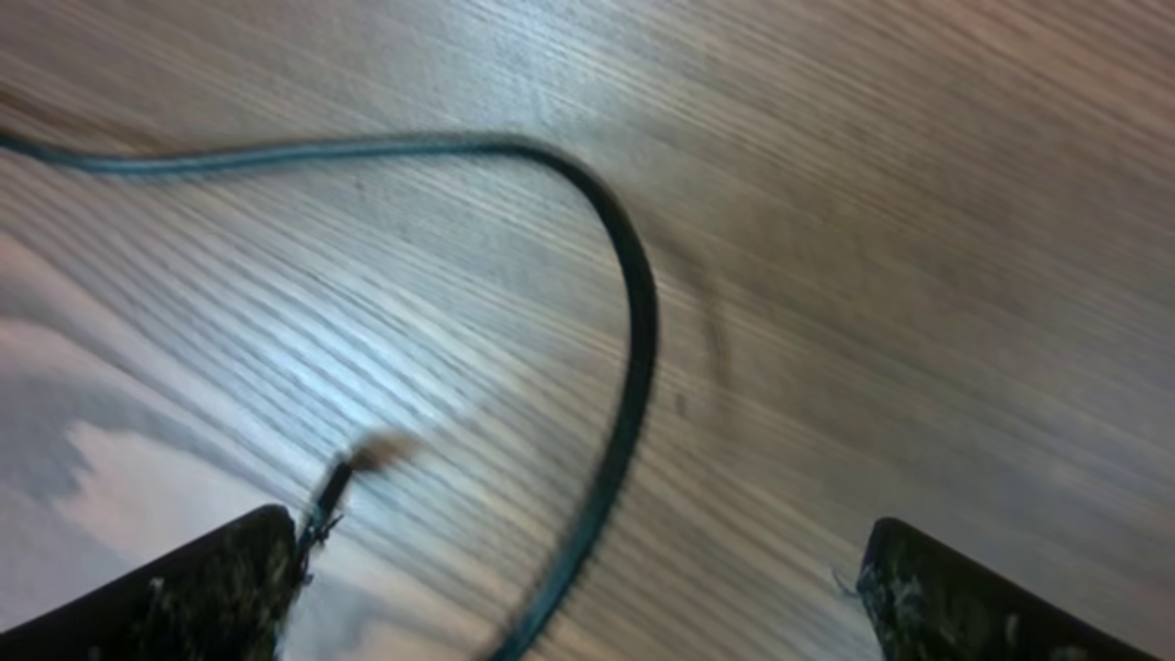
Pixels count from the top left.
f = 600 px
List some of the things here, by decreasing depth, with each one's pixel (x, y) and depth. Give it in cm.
- small black brush: [375, 452], 19.7 cm
- black cable: [586, 527], 19.1 cm

